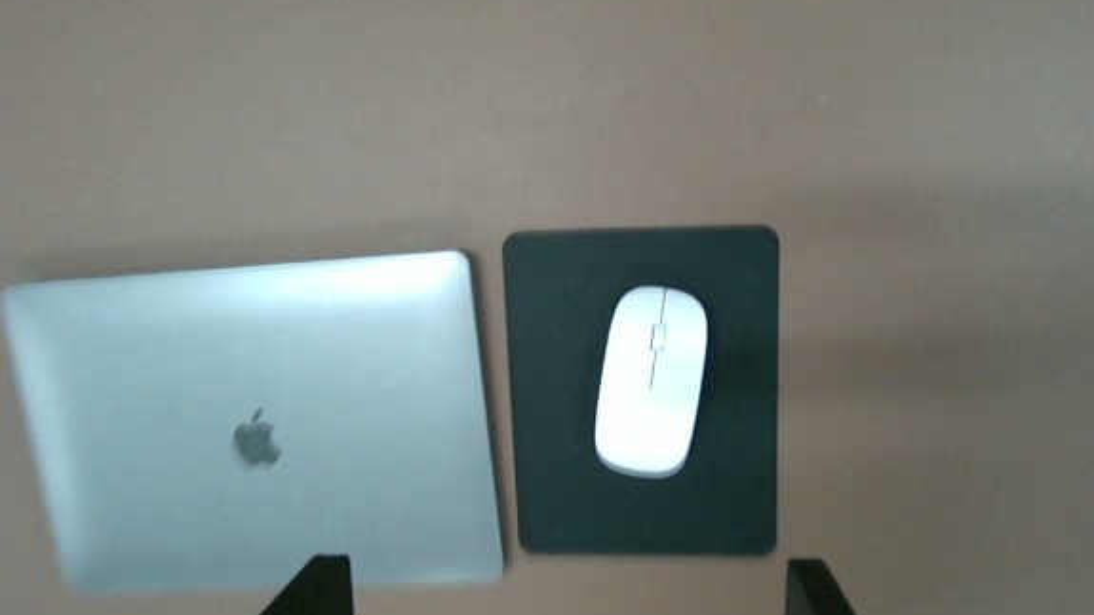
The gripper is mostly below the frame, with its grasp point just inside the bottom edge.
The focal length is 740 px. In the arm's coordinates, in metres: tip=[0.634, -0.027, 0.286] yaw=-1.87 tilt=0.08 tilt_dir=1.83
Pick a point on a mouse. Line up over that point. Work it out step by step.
Mouse: pixel (651, 381)
Spot straight below the gripper: (630, 361)
Error right in the picture ~ 0.012 m
Error up in the picture ~ -0.013 m
Picture right, in the arm's axes = (cos(yaw), sin(yaw)) = (cos(-1.87), sin(-1.87)) = (-0.295, -0.956)
Picture up, in the arm's axes = (-sin(yaw), cos(yaw)) = (0.956, -0.295)
Move = error right * picture right + error up * picture up = 0.012 * (-0.295, -0.956) + (-0.013) * (0.956, -0.295) = (-0.016, -0.008) m
Target = tip + move = (0.634, -0.027) + (-0.016, -0.008) = (0.618, -0.035) m
Length of the move = sqrt((-0.016)**2 + (-0.008)**2) = 0.018 m
Lined up before the move (within 0.02 m)? 0.018 < 0.02, so yes
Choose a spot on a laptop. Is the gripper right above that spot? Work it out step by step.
Laptop: pixel (257, 417)
Spot straight below the gripper: (630, 361)
Error right in the picture ~ -0.237 m
Error up in the picture ~ -0.036 m
Picture right, in the arm's axes = (cos(yaw), sin(yaw)) = (cos(-1.87), sin(-1.87)) = (-0.295, -0.956)
Picture up, in the arm's axes = (-sin(yaw), cos(yaw)) = (0.956, -0.295)
Move = error right * picture right + error up * picture up = -0.237 * (-0.295, -0.956) + (-0.036) * (0.956, -0.295) = (0.035, 0.237) m
Target = tip + move = (0.634, -0.027) + (0.035, 0.237) = (0.669, 0.210) m
Length of the move = sqrt(0.035**2 + 0.237**2) = 0.240 m
Lined up (within 0.02 m)? 0.240 >= 0.02, so no
